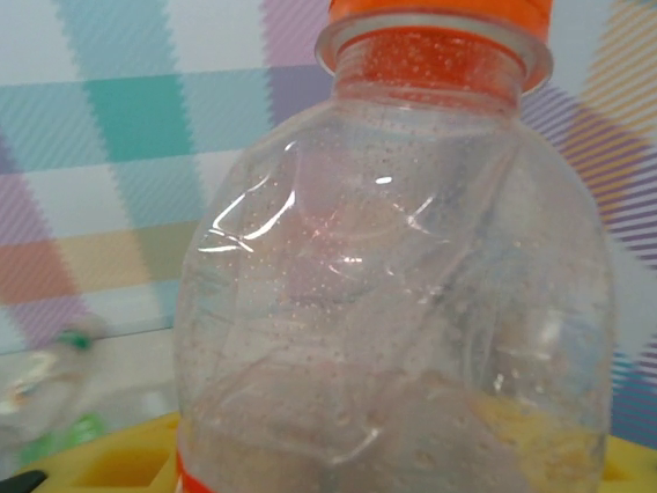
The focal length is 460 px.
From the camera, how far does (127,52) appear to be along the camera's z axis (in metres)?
0.425

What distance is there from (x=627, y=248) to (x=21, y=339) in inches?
28.02

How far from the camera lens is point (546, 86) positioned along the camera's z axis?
1.489 ft

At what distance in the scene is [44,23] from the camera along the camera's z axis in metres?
0.396

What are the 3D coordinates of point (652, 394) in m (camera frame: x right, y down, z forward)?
(0.281, 0.128, 0.383)

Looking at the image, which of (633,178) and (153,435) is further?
(633,178)

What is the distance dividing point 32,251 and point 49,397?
16.8 cm

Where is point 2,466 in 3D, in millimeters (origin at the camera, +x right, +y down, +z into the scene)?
(-313, 212, 440)

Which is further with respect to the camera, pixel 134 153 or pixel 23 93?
pixel 134 153

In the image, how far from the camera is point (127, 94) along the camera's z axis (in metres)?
0.448

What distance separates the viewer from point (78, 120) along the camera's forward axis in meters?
0.453

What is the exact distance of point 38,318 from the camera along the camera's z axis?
58.9 cm

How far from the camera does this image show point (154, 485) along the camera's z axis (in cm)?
6.1

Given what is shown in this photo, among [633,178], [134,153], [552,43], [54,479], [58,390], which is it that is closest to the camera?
[54,479]

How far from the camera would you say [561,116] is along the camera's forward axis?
442mm

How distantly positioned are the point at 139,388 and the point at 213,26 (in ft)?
1.396

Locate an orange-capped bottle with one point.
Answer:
(391, 271)

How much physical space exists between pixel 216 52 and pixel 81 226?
0.253 metres
